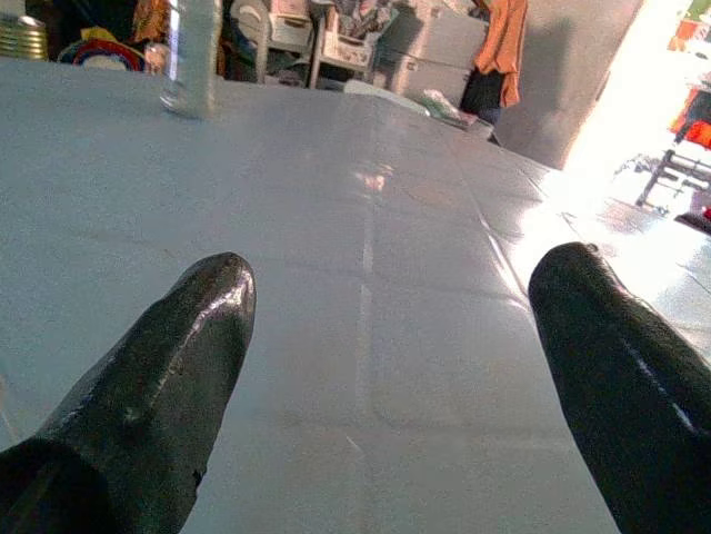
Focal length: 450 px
> Depth reading at the spot at (149, 506), in centimetres?
6.2
> What's the spatial distance between the spot at (149, 506) and the spot at (248, 283), in centimetres?
4.6
> What's the 3D distance the spot at (320, 295) to the spot at (672, 441), in centimetres?
19.1
> Along the viewing direction, how far away is the spot at (672, 264), in centimetres?
47.3
> The spot at (348, 477) or the spot at (672, 441), farther from camera?
spot at (348, 477)
> How far is the spot at (31, 228) to the spot at (348, 477), in centimetres?
20.5
> Depth order question: does the spot at (31, 228) come after the spot at (248, 283) going away from the camera? True or false?
True
> What is the depth value of the spot at (320, 295), in centimetres?
24.1
